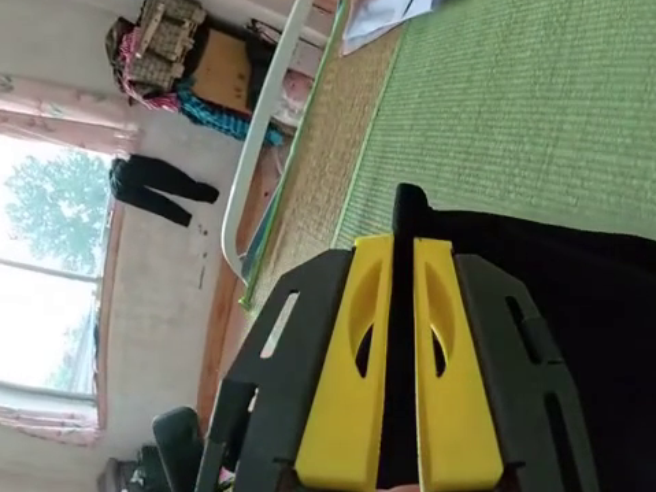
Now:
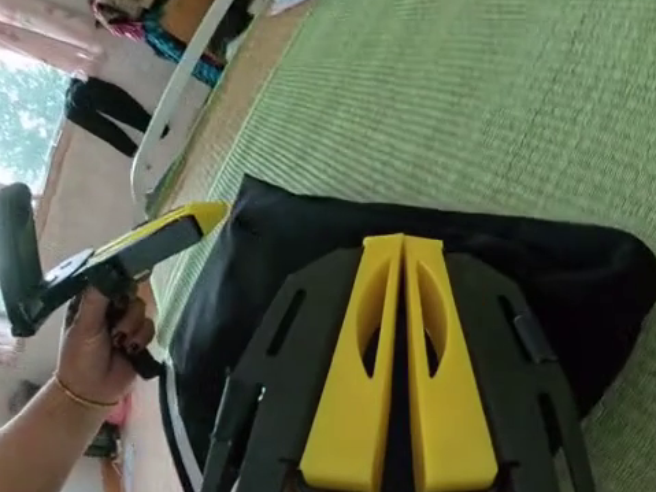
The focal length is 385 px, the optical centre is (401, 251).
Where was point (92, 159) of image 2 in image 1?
[147, 234]
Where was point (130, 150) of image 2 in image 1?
[185, 219]
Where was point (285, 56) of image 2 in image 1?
[385, 92]
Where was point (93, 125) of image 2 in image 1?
[143, 201]
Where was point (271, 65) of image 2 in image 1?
[369, 103]
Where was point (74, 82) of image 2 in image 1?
[116, 163]
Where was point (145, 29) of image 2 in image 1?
[180, 99]
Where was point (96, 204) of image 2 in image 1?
[159, 278]
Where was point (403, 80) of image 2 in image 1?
[570, 94]
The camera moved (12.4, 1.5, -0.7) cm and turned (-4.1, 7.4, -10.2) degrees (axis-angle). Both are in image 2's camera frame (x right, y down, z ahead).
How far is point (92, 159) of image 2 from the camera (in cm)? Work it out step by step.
Match in image 1: (147, 234)
Lens distortion: too large to triangulate
Estimated depth ~ 216.4 cm
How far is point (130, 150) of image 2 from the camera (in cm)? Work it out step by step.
Match in image 1: (185, 219)
Lens distortion: too large to triangulate
Estimated depth ~ 226.1 cm
